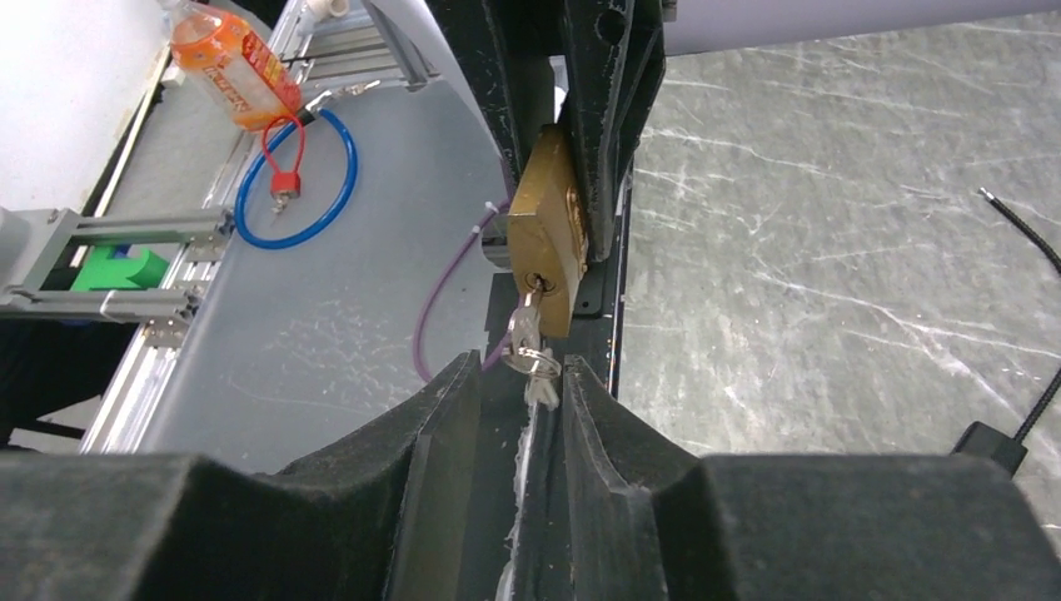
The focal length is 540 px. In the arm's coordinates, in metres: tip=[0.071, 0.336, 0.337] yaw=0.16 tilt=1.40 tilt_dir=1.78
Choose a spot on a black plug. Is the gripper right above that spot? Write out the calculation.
Black plug: pixel (985, 443)
Spot straight below the gripper: (638, 527)
Gap right in the image ≈ 0.246 m
Gap up in the image ≈ 0.043 m
Image right, in the arm's axes = (cos(yaw), sin(yaw)) = (cos(0.16), sin(0.16)) = (0.987, 0.159)
Image up, in the arm's axes = (-sin(yaw), cos(yaw)) = (-0.159, 0.987)
Move = gap right * image right + gap up * image up = 0.246 * (0.987, 0.159) + 0.043 * (-0.159, 0.987) = (0.236, 0.082) m
Target = tip + move = (0.071, 0.336) + (0.236, 0.082) = (0.307, 0.418) m
Length of the move = sqrt(0.236^2 + 0.082^2) = 0.250 m
Lined up (within 0.02 m)? 0.250 >= 0.02, so no
